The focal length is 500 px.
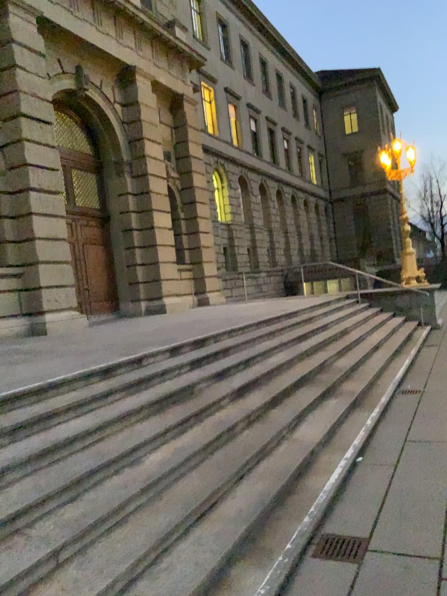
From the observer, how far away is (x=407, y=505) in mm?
3631

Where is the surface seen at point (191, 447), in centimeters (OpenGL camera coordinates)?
(-24, -119, -379)

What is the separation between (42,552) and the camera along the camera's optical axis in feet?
8.27

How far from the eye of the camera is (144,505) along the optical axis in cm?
312

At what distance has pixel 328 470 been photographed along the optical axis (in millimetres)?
4227

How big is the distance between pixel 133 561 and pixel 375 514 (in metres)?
1.83

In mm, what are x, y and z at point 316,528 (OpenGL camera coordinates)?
(646, -1626, -3402)

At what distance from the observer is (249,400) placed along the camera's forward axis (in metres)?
4.83

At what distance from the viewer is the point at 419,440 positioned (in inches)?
191

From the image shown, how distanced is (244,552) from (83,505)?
100 cm

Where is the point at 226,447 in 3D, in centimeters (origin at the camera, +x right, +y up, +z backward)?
(3, -127, -403)

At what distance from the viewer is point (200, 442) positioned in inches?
153

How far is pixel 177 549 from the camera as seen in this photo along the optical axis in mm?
2771

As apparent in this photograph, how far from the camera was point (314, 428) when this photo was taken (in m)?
4.77
